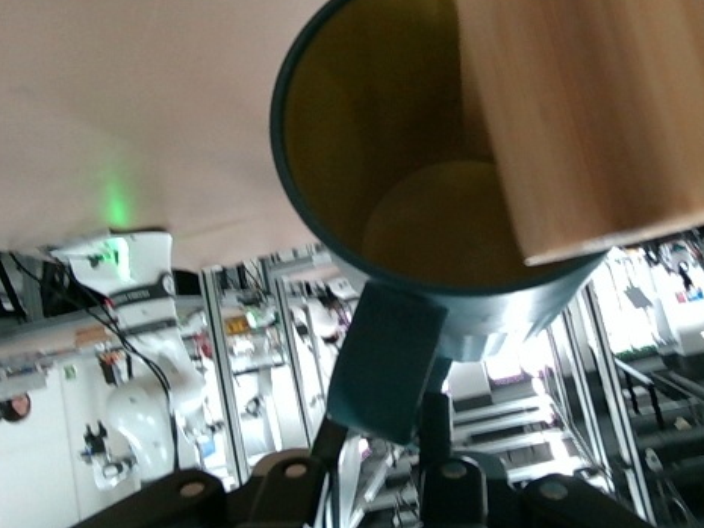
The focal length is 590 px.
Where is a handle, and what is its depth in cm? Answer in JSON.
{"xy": [388, 356], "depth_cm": 12.3}
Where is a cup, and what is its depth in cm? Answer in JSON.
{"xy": [382, 174], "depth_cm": 19.2}
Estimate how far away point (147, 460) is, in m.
1.168
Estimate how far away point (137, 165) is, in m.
0.829
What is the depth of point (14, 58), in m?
0.506
